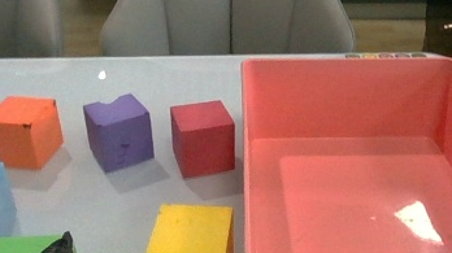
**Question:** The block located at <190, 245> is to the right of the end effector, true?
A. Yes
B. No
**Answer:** B

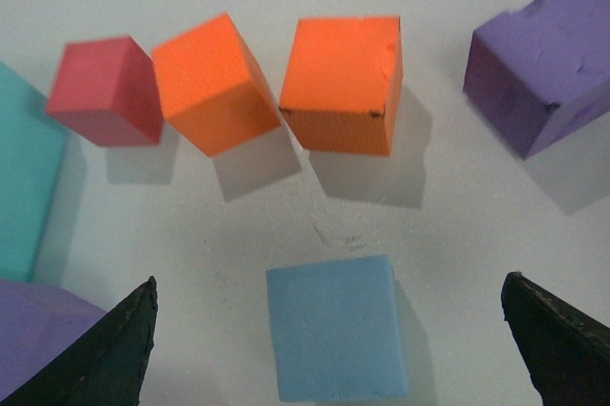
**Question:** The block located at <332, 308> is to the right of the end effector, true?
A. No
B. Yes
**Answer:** B

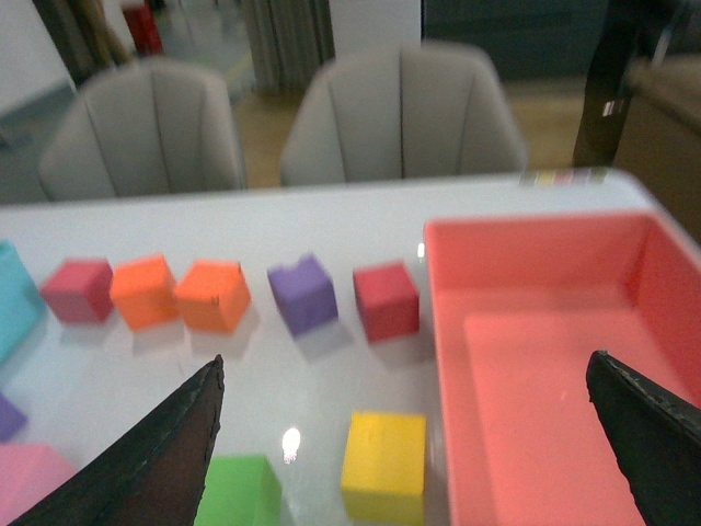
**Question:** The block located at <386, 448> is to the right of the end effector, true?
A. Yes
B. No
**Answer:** A

